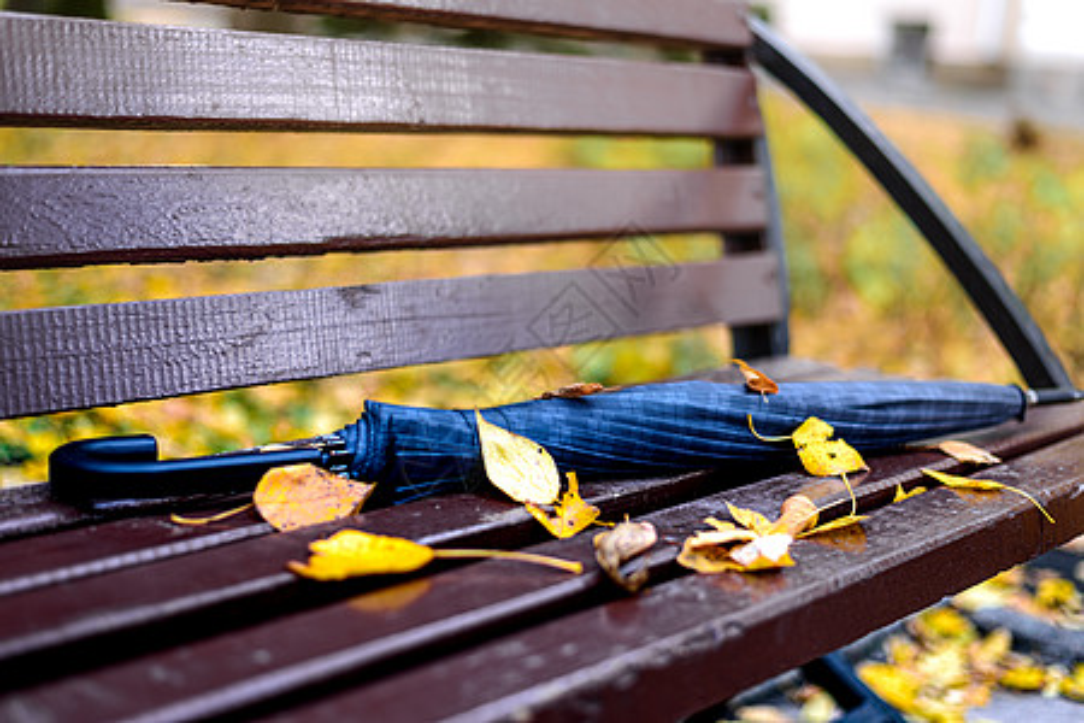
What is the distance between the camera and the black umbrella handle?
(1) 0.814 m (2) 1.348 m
(1) 0.814 m
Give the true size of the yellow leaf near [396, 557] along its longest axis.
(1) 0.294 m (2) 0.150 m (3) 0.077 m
(2) 0.150 m
